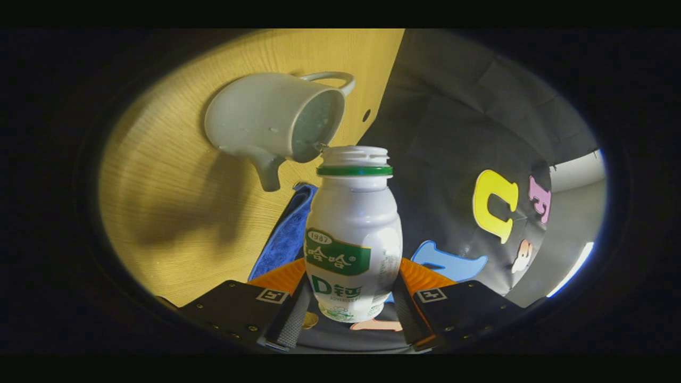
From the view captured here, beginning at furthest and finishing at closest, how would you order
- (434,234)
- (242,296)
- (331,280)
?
(434,234)
(331,280)
(242,296)

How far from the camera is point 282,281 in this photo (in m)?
0.095

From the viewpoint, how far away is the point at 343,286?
0.088 meters

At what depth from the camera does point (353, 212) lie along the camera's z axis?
7.9cm

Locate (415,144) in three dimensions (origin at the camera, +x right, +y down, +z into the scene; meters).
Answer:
(0.287, -0.260, 0.525)

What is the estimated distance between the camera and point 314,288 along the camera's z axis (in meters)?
0.107

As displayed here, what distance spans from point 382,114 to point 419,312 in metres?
0.670

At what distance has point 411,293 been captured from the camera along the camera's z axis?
7.5 cm

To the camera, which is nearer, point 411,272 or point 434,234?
point 411,272

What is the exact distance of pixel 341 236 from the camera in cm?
7.8

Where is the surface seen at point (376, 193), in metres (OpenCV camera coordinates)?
(0.019, -0.006, 0.083)

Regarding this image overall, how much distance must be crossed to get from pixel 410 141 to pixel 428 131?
0.103 metres

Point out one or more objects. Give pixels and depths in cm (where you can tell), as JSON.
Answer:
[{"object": "teapot", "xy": [271, 123]}, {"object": "table", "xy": [176, 212]}, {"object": "bottle", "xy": [351, 239], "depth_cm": 7.8}]

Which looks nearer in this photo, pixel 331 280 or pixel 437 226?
pixel 331 280

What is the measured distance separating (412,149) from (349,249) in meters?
0.587

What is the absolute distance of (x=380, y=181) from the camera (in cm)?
8.2

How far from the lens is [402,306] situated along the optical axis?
0.078 metres

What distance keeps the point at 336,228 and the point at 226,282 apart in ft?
0.277
